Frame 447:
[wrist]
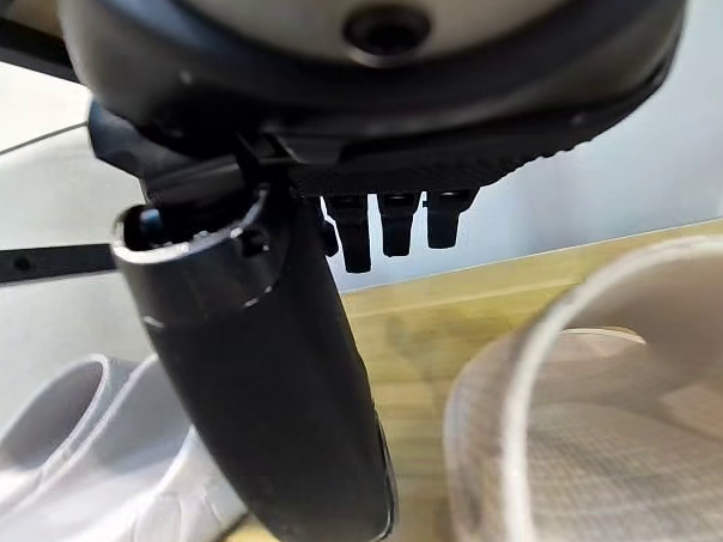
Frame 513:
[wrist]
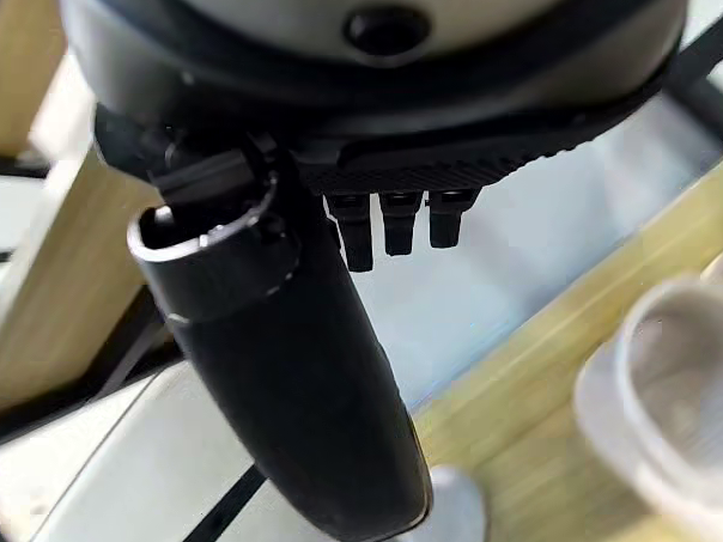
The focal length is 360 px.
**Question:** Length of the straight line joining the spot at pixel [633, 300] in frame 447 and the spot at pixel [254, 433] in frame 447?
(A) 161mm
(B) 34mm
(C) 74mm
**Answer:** (A) 161mm

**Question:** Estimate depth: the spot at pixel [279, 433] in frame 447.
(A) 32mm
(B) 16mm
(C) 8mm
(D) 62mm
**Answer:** (D) 62mm

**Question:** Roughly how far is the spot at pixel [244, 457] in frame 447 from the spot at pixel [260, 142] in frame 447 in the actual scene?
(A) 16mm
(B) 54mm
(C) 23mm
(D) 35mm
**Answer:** (B) 54mm

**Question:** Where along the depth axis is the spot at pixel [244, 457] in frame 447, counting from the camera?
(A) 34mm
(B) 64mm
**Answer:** (B) 64mm

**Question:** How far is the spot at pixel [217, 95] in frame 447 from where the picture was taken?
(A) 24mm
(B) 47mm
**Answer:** (B) 47mm

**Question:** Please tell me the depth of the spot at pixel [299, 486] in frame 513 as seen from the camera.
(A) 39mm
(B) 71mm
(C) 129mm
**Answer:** (B) 71mm

